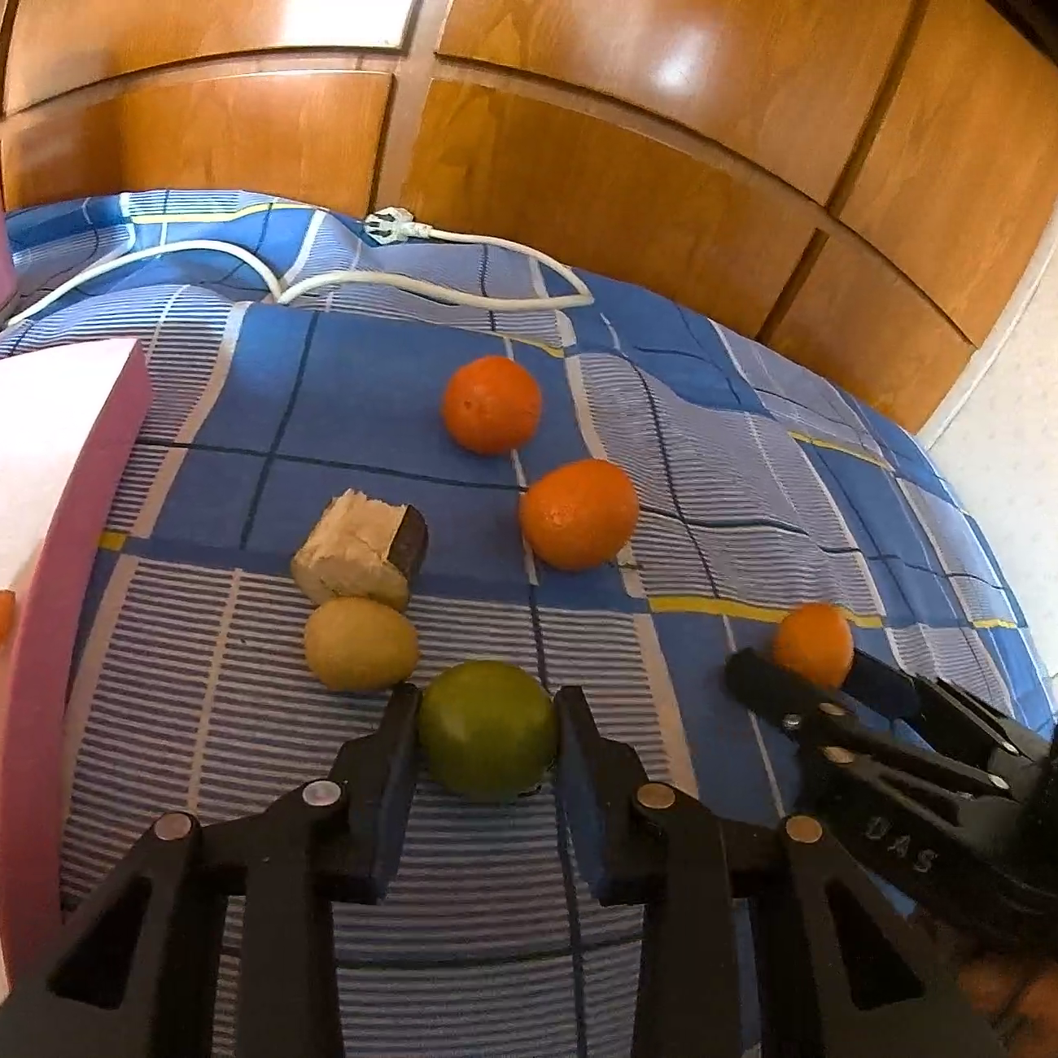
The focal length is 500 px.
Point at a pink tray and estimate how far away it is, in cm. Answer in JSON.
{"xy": [59, 619], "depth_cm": 9.3}
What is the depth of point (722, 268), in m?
0.36
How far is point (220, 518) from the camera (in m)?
0.15
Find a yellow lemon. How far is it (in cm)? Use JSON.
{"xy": [360, 644], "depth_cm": 11.4}
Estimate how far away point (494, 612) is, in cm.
15.4
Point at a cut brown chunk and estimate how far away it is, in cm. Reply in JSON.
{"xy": [362, 550], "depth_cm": 12.2}
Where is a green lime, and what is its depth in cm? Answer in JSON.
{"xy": [488, 739], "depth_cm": 9.9}
